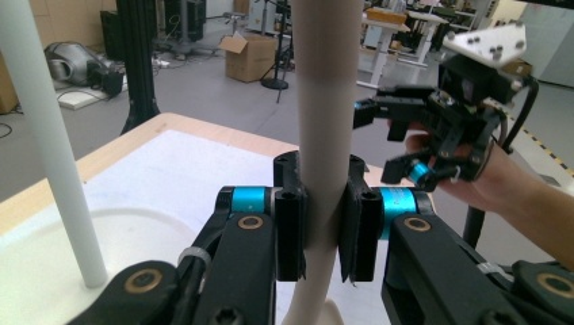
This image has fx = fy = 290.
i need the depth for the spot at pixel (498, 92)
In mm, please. 239 millimetres
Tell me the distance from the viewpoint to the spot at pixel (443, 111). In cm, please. 26.3 centimetres
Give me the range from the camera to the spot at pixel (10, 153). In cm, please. 141.5 centimetres
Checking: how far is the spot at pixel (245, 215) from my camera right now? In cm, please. 7.4 centimetres
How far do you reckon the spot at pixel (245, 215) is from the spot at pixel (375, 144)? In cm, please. 217.1 centimetres
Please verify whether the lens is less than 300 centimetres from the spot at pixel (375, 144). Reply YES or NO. YES
